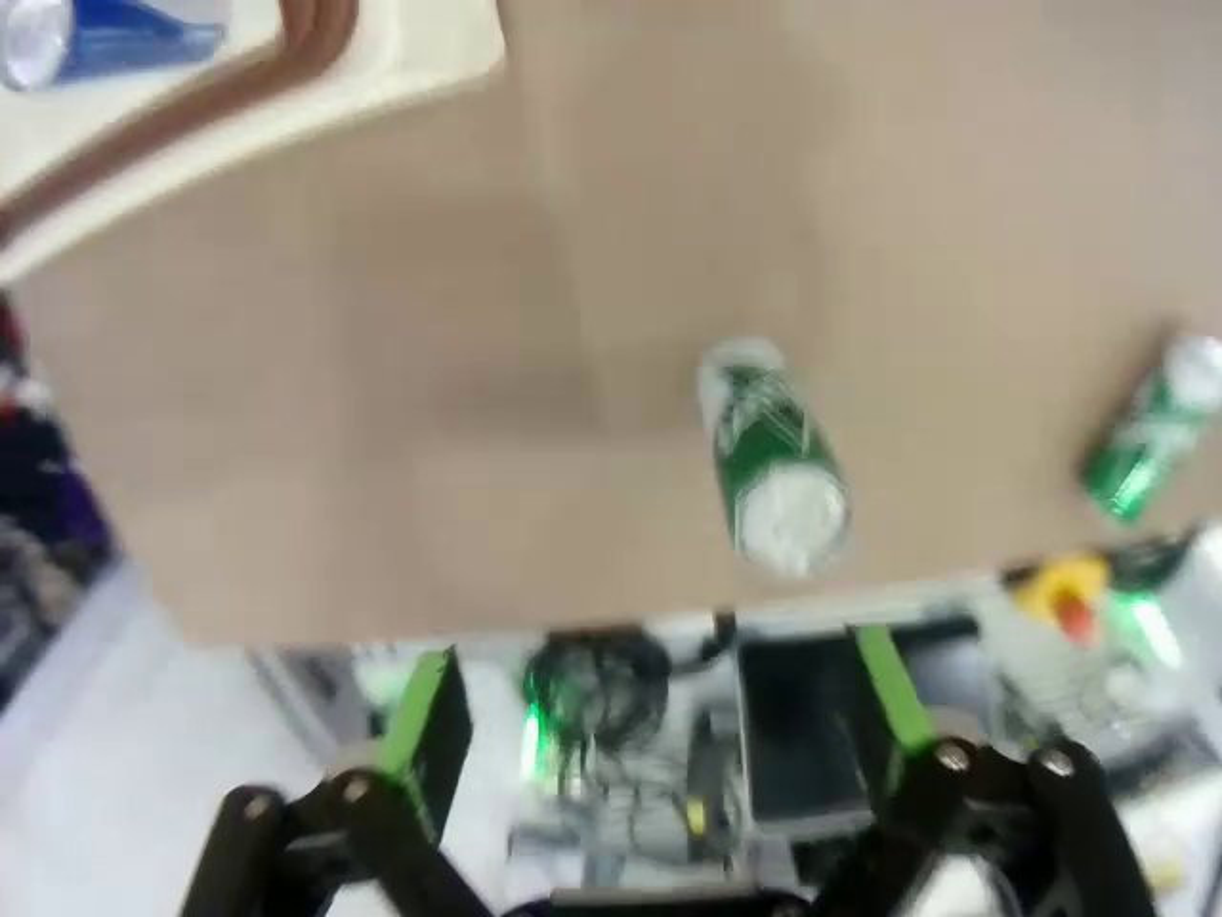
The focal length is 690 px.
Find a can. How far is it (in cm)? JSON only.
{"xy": [778, 472], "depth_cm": 25.6}
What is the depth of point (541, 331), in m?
0.368
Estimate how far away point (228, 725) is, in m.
1.612
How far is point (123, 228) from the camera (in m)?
0.331
